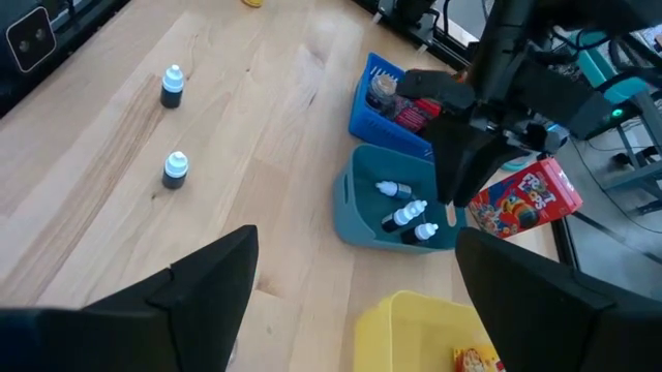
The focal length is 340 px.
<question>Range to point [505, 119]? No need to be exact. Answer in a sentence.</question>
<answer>The estimated depth of point [505, 119] from the camera is 0.29 m.</answer>
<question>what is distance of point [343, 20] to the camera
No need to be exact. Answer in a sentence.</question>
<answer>The image puts point [343, 20] at a depth of 0.57 m.</answer>
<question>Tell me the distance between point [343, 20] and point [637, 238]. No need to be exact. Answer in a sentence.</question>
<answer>The vector from point [343, 20] to point [637, 238] has a length of 3.50 m.</answer>
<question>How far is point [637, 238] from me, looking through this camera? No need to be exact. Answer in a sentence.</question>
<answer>The camera sees point [637, 238] at a depth of 2.82 m.</answer>
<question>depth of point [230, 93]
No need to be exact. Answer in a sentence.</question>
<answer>The estimated depth of point [230, 93] from the camera is 0.38 m.</answer>
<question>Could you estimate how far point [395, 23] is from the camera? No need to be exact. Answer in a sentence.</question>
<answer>The z-distance from the camera to point [395, 23] is 0.62 m.</answer>
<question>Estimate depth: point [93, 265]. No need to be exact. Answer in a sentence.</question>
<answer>The z-distance from the camera to point [93, 265] is 0.25 m.</answer>
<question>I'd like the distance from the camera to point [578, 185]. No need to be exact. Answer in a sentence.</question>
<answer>The camera sees point [578, 185] at a depth of 2.74 m.</answer>
